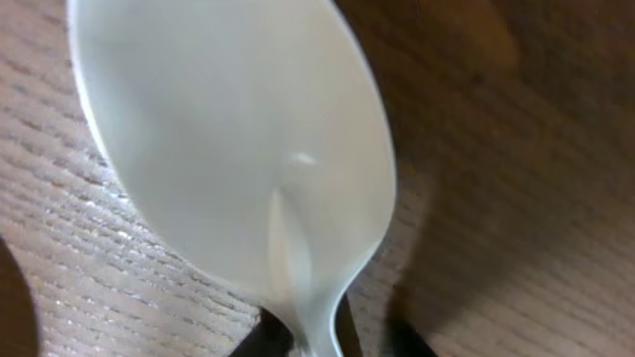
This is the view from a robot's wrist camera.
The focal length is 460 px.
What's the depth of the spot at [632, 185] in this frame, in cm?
The estimated depth of the spot at [632, 185] from the camera is 7.6 centimetres.
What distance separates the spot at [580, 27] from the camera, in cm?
The depth at the spot at [580, 27] is 6.3 centimetres.
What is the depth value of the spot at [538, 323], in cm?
As far as I can tell, the spot at [538, 323] is 9.4 centimetres from the camera.
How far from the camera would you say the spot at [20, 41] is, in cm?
The distance from the camera to the spot at [20, 41] is 6.8 centimetres.
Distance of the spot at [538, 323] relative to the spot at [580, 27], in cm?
The direct distance between the spot at [580, 27] and the spot at [538, 323] works out to 6.0 centimetres.
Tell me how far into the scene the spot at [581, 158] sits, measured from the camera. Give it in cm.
The spot at [581, 158] is at a depth of 7.4 centimetres.
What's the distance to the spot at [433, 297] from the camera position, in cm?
From where the picture was taken, the spot at [433, 297] is about 9.0 centimetres away.
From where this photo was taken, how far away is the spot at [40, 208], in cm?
Measured from the camera, the spot at [40, 208] is 8.2 centimetres away.
